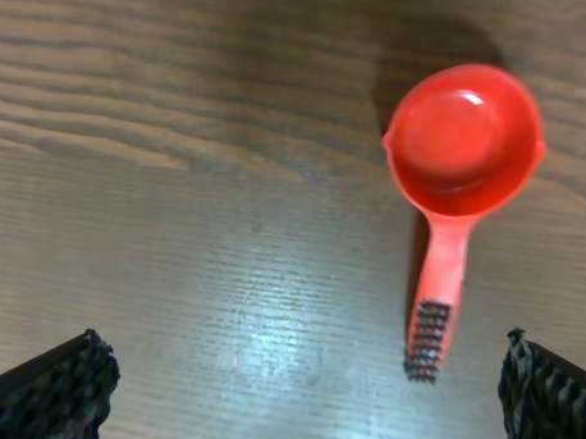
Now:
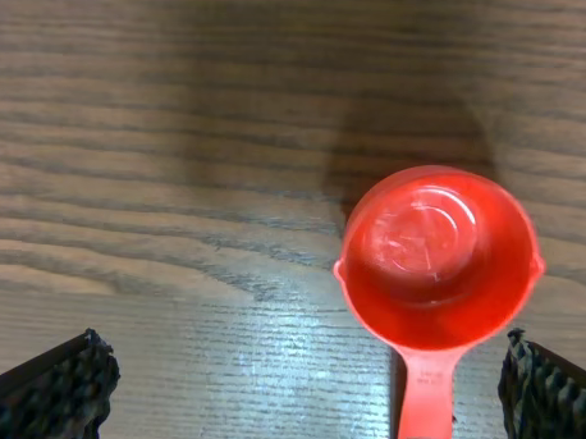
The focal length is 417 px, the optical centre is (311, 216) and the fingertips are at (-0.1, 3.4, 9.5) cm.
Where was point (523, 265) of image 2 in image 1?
[529, 148]
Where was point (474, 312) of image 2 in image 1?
[487, 192]
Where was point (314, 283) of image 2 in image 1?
[358, 171]
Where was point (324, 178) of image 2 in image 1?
[373, 85]
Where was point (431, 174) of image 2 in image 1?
[463, 72]
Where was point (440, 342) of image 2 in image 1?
[460, 211]
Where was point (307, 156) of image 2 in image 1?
[360, 66]
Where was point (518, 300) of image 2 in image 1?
[524, 175]
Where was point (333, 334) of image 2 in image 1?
[368, 216]
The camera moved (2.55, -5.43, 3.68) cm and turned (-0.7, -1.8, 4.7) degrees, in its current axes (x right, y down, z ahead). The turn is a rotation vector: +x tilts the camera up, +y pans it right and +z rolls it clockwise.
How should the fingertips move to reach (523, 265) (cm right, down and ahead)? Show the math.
Match in image 1: (529, 148)
Lens distortion: small
With the camera's turn undone = (529, 148) rotated by (0.7, 1.8, -4.7) degrees = (540, 123)
Shift in y = 123 − 265 = -142 px
Pixels from centre = 123 − 216 = -93 px
Depth = (focal length × move down − pixels from centre × move ahead) / shift = (417 × (-5.43) − (-93) × 3.68) / (-142) = (-2264.31 − (-342.24)) / (-142) = -1922.07 / (-142) = 13.5 cm
Right of the camera = (x − centre x) × depth / focal length = (523 − 311) × 13.5 / 417 = 6.9 cm
Down from the camera = (y − centre y) × depth / focal length = (265 − 216) × 13.5 / 417 = 1.6 cm
Offset = (right, down, depth) − fingertips = (6.9, 1.6, 13.5) − (-0.1, 3.4, 9.5) = (7.0, -1.8, 4.0) cm
If I closed now, would that point be between the fingertips? no
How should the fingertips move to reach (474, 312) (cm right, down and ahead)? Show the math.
Match in image 1: (487, 192)
Lens distortion: small
With the camera's turn undone = (487, 192) rotated by (0.7, 1.8, -4.7) degrees = (500, 171)
Shift in y = 171 − 312 = -141 px
Pixels from centre = 171 − 216 = -45 px
Depth = (focal length × move down − pixels from centre × move ahead) / shift = (417 × (-5.43) − (-45) × 3.68) / (-141) = (-2264.31 − (-165.6)) / (-141) = -2098.71 / (-141) = 14.9 cm
Right of the camera = (x − centre x) × depth / focal length = (474 − 311) × 14.9 / 417 = 5.8 cm
Down from the camera = (y − centre y) × depth / focal length = (312 − 216) × 14.9 / 417 = 3.4 cm
Offset = (right, down, depth) − fingertips = (5.8, 3.4, 14.9) − (-0.1, 3.4, 9.5) = (5.9, 0.0, 5.4) cm
If I closed now, would that point be between the fingertips? no
